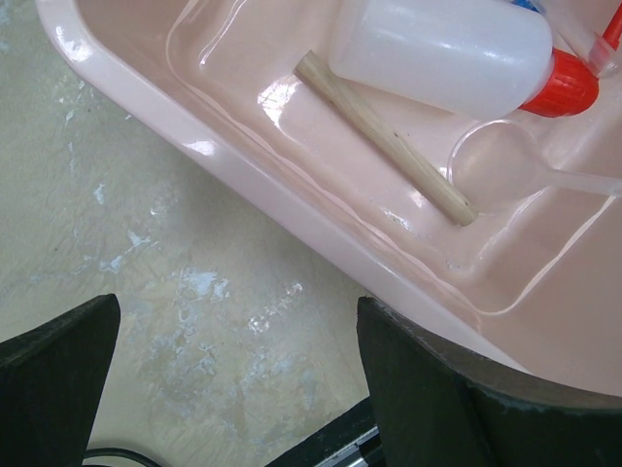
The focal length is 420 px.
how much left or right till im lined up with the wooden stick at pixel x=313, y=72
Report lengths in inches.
Best guess: 1.6 in to the right.
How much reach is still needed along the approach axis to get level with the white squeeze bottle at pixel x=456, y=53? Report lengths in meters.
0.129 m or so.
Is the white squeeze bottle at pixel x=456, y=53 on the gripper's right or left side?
Right, I think.
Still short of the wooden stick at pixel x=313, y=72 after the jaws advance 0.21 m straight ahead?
no
